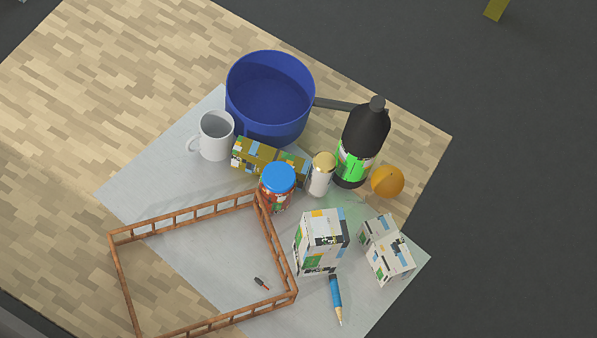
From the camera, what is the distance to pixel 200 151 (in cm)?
170.0

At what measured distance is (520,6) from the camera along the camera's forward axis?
309.4 cm

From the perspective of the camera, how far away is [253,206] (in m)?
1.67

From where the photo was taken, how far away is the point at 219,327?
1.53 metres

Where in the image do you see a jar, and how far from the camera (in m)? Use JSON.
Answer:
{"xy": [277, 186], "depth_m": 1.564}

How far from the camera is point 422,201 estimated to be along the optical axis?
2.64 meters

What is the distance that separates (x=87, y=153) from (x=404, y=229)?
125.3 centimetres

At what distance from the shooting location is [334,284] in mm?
1594

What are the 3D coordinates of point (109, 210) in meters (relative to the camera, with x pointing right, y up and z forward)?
(-0.406, -0.088, 1.621)

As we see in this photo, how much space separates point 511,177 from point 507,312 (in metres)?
0.51

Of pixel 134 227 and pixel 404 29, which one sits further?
pixel 404 29

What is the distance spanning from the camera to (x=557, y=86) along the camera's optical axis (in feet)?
9.63

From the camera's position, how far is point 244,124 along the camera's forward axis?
1.66m

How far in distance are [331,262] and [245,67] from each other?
0.50 metres

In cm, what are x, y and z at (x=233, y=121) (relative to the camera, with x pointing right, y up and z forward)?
(-14.1, 10.3, 163.6)

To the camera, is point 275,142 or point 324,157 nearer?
point 324,157

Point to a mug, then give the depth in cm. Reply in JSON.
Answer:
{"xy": [213, 128], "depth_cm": 171.6}

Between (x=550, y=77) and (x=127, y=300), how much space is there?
6.838ft
